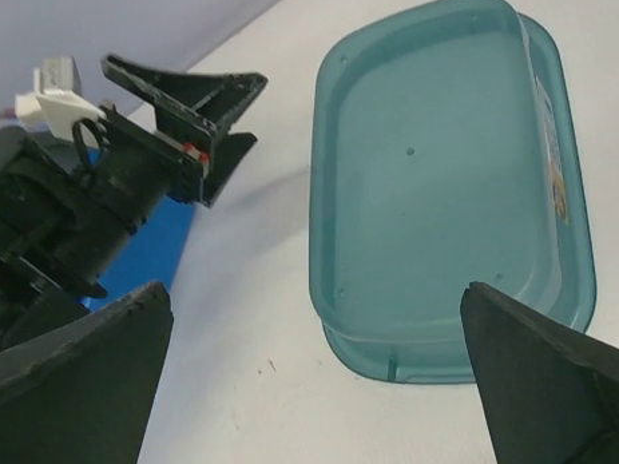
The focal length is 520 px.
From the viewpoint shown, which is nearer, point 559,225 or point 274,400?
point 559,225

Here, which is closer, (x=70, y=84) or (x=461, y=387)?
(x=70, y=84)

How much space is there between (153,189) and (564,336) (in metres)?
0.35

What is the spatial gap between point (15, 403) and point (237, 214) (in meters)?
0.56

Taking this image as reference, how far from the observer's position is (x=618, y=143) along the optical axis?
43.8cm

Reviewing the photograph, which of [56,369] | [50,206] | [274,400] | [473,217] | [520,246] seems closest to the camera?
[56,369]

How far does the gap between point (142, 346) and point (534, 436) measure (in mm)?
90

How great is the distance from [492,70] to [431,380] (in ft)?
0.91

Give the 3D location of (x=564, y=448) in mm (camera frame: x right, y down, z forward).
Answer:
(44, 38, 88)

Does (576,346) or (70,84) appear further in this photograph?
(70,84)

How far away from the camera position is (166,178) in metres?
0.41

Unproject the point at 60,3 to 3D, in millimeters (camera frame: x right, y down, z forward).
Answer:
(-315, -289, 661)

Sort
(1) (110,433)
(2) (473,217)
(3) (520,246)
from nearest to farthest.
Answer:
(1) (110,433) < (3) (520,246) < (2) (473,217)

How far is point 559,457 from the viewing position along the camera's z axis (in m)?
0.09

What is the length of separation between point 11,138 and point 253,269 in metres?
0.30

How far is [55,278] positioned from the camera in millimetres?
362

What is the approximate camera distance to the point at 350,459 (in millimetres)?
467

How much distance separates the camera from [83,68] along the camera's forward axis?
745mm

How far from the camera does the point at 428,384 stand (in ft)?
1.49

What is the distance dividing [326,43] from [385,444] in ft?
1.53

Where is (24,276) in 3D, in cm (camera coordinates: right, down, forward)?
(-18.9, 2.9, 34.7)

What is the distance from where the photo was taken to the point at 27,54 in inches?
27.73

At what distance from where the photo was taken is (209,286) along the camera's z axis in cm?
61.6
